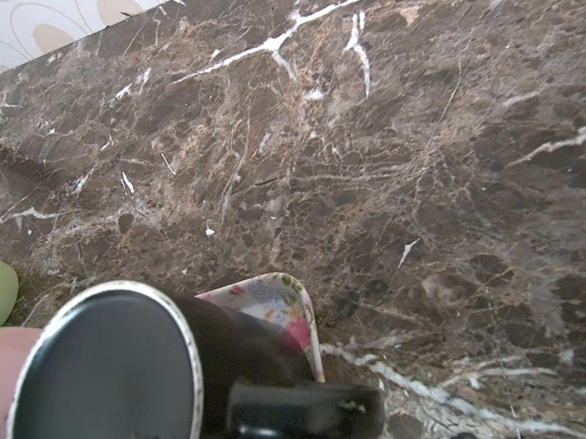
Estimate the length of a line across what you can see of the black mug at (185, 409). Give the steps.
Real span ≈ 12.8 cm
Opposite edges: (9, 412), (381, 406)
Apparent span = √((381 − 9)² + (412 − 406)²) = 372 px
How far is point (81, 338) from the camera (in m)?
0.121
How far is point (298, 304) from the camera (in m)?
0.199
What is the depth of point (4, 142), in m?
0.389
